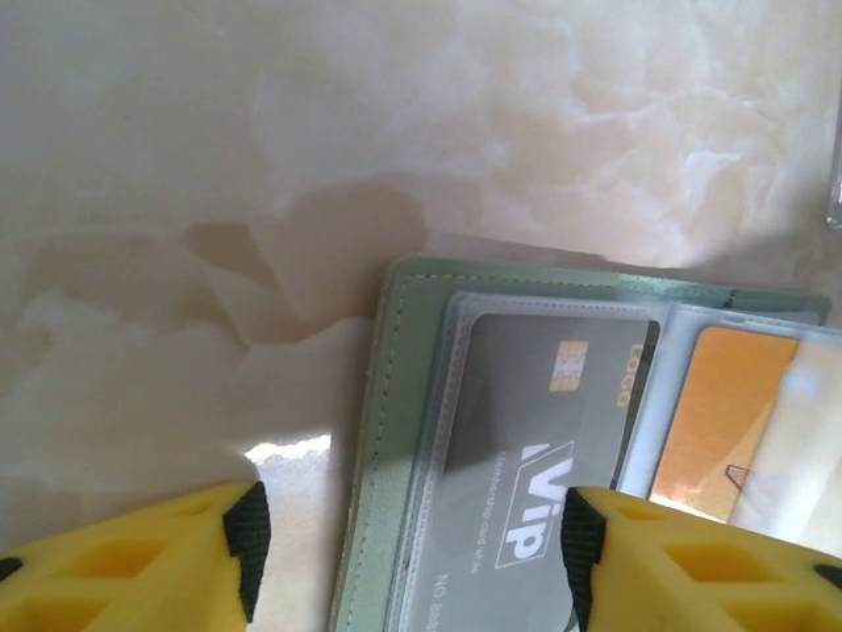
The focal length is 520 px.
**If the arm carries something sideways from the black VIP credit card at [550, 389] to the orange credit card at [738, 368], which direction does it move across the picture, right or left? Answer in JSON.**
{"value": "right"}

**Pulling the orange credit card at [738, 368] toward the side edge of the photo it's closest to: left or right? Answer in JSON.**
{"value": "right"}

